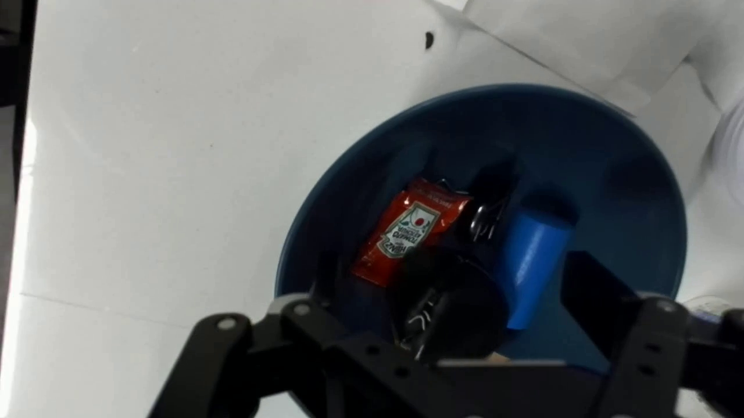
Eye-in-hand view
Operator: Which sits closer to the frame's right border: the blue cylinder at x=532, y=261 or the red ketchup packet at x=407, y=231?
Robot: the blue cylinder
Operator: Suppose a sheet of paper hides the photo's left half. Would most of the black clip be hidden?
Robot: no
